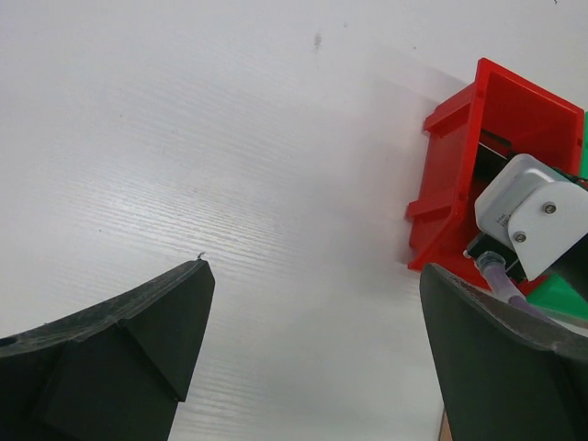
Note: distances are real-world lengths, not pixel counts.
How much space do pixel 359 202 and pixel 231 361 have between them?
16.9cm

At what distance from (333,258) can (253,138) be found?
121mm

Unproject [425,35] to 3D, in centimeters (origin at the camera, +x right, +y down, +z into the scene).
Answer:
(13.6, -19.1, 40.0)

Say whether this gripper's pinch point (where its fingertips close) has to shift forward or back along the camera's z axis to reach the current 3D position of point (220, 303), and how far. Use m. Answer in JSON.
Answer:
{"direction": "forward", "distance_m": 0.161}

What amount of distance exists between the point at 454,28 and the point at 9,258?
0.448 m

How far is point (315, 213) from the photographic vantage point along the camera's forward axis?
34.1cm

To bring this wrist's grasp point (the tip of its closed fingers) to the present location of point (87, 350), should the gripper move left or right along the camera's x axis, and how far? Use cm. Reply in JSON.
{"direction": "left", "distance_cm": 4.7}

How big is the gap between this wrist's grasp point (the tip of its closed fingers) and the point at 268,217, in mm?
184

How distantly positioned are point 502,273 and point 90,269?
10.47 inches

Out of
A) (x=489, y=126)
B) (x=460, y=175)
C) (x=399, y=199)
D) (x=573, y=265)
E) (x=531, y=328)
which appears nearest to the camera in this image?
(x=531, y=328)

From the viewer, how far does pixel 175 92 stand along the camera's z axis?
0.324 metres

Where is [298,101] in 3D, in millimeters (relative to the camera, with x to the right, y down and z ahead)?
(4, -104, 351)

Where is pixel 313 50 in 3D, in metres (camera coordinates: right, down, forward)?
(0.018, -0.155, 0.363)

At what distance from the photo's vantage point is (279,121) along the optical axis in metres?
0.344

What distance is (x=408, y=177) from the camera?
0.371 metres

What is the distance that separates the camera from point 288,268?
328 mm

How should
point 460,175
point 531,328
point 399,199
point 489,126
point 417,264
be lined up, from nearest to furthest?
point 531,328 < point 460,175 < point 417,264 < point 399,199 < point 489,126

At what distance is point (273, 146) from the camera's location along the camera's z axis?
0.340 meters

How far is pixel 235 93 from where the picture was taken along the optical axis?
1.106 ft

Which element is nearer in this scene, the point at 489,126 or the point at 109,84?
the point at 109,84

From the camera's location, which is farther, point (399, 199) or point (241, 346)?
point (399, 199)

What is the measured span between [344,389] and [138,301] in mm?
266

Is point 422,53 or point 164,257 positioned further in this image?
point 422,53

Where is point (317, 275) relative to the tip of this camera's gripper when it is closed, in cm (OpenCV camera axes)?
(1.2, 2.8, 18.4)

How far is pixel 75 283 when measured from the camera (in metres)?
0.287

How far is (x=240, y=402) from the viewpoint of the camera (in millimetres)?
303

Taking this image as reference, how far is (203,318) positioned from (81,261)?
0.188 meters
